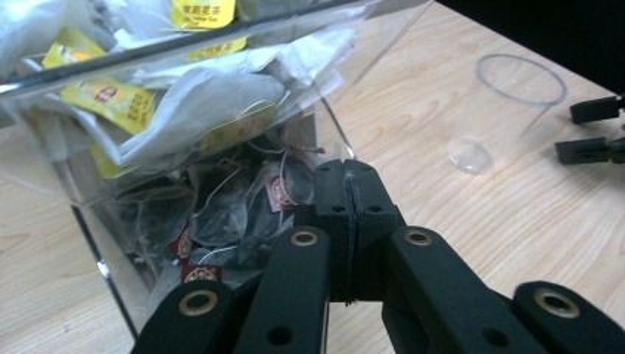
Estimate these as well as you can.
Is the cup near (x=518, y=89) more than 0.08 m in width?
No.
